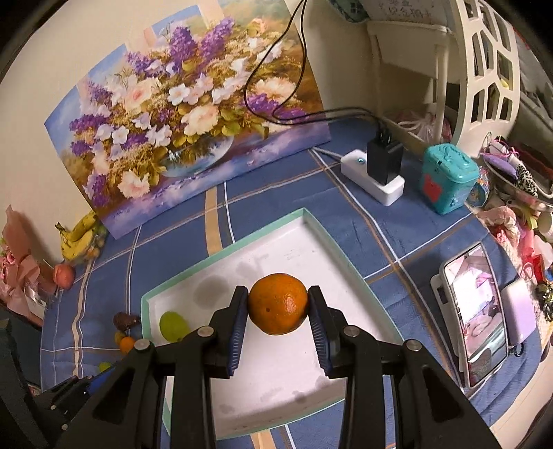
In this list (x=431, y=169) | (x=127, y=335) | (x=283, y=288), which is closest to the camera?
(x=283, y=288)

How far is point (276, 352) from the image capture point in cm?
21.1

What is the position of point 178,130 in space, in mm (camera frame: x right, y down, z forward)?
(-182, -201, 333)

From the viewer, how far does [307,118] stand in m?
0.371

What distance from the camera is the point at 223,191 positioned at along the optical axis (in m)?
0.402

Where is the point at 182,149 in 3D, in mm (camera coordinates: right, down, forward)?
(-179, -170, 358)

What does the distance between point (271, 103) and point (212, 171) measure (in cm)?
17.8

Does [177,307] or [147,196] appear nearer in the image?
[177,307]

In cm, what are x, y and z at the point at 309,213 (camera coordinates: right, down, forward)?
(4.4, -3.0, 27.6)

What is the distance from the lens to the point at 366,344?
0.065 metres

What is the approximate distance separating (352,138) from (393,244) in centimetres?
27.6

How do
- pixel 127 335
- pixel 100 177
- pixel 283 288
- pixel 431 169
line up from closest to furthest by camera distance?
pixel 283 288
pixel 431 169
pixel 127 335
pixel 100 177

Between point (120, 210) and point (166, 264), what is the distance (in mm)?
214

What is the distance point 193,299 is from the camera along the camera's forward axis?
0.909ft

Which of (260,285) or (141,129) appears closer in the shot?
(260,285)

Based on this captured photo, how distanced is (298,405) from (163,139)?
0.465m

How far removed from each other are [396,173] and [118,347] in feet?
1.757

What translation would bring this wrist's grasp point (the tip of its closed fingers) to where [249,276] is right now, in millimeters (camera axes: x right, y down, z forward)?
(-35, 16, 147)

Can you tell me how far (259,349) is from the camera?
217 millimetres

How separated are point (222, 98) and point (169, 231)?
0.270m

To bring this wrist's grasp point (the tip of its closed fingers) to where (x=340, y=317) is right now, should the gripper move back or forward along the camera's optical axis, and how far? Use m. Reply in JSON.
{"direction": "back", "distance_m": 0.044}

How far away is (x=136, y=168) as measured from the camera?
1.155 ft

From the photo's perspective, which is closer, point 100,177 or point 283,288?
point 283,288

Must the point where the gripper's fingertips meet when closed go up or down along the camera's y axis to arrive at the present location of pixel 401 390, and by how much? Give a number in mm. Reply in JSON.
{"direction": "down", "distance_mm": 17}

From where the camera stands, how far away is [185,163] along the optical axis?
1.232ft

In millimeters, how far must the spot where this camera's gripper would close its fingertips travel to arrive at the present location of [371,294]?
121

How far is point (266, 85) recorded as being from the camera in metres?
0.317
